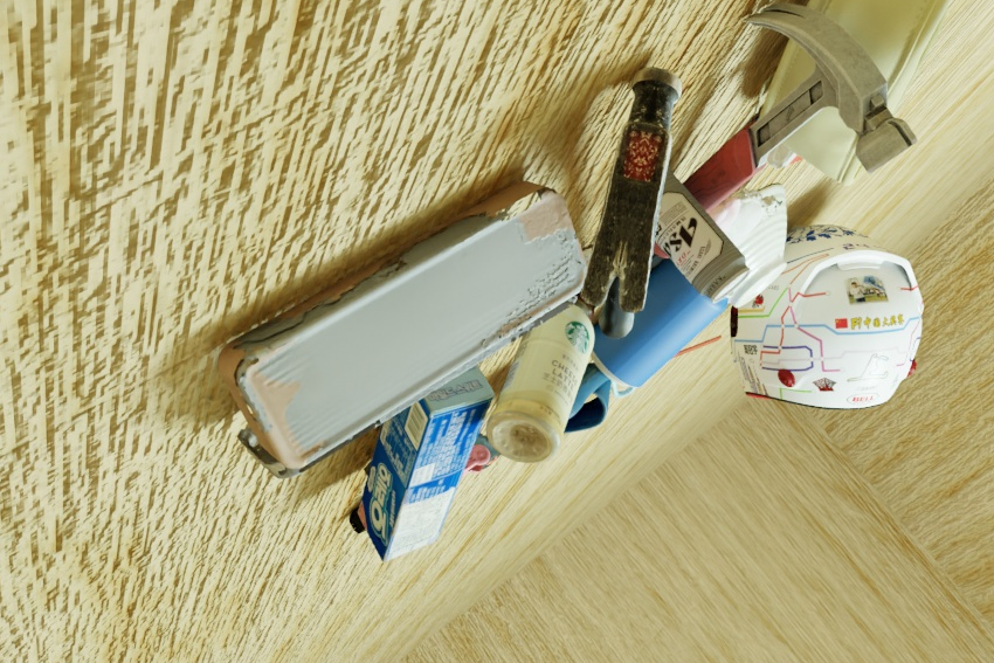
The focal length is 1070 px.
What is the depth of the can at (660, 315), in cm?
108.5
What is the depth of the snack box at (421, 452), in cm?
84.9
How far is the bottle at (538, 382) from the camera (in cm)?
83.3
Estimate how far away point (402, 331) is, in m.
0.58
